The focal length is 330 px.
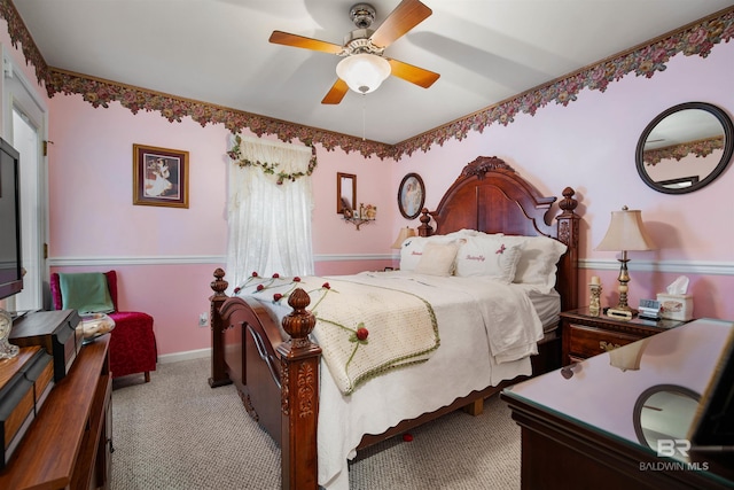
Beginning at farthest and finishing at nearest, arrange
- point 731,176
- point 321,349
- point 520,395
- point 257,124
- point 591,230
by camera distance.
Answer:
point 257,124, point 591,230, point 731,176, point 321,349, point 520,395

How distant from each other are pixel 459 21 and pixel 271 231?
2698 millimetres

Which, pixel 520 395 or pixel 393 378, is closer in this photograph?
pixel 520 395

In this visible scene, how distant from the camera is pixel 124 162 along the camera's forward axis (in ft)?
10.2

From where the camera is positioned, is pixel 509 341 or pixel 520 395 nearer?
pixel 520 395

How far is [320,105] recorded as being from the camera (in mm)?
3455

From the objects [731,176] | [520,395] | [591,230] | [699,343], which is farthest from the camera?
[591,230]

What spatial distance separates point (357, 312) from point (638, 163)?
240 cm

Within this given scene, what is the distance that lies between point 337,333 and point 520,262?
196 centimetres

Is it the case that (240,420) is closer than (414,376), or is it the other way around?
(414,376)

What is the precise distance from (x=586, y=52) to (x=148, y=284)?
4.29m

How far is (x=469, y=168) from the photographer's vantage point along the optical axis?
361 centimetres

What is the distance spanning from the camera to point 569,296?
2.75 meters

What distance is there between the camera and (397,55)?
8.29 feet

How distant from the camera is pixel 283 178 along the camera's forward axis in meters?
3.84

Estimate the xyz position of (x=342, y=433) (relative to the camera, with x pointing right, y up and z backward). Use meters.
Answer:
(-0.11, -0.81, -1.42)

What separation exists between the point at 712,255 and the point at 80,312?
464cm

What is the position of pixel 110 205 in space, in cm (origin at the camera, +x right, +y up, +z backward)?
(-238, 36, -305)

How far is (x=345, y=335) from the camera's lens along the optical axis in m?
1.52

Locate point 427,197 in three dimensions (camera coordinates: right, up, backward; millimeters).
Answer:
(789, 617, -4316)

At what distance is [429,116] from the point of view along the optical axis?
3773 mm

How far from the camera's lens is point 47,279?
2.75 meters

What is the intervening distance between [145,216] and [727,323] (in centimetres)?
407
